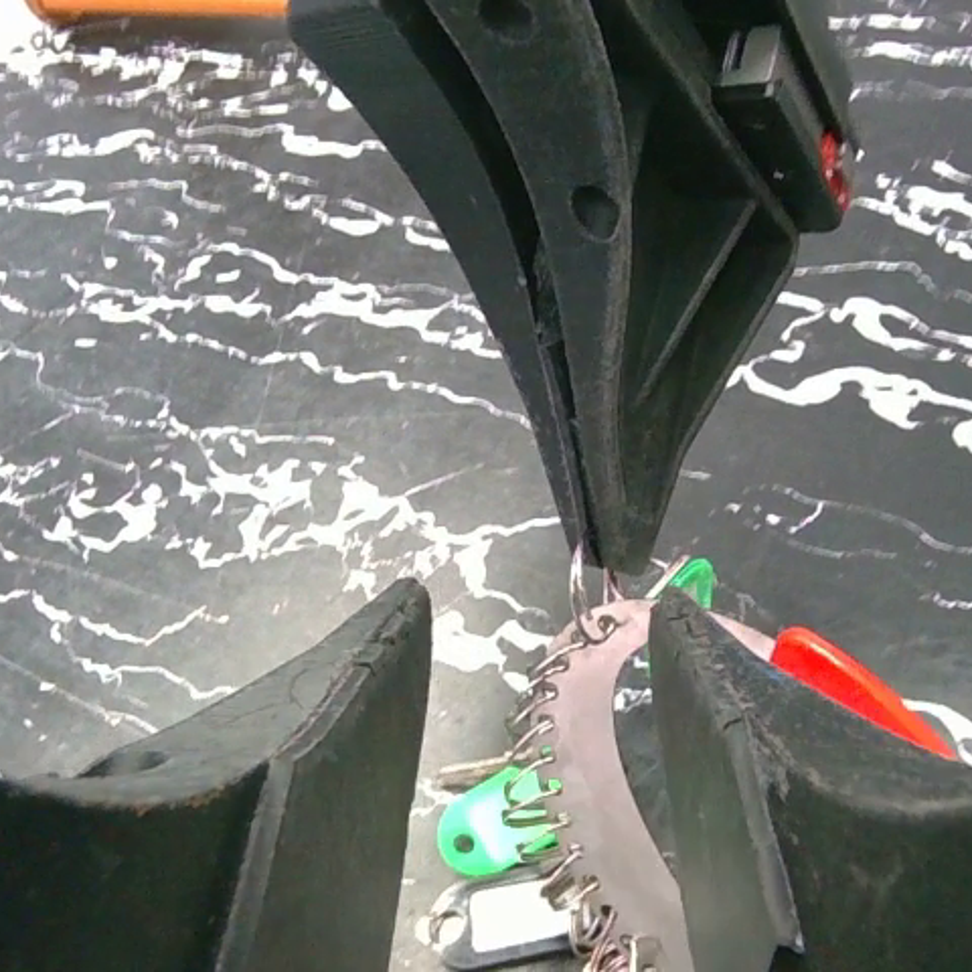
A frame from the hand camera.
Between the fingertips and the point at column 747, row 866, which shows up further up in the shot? The fingertips
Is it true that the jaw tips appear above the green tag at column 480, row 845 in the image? Yes
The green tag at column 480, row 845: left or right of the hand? Left
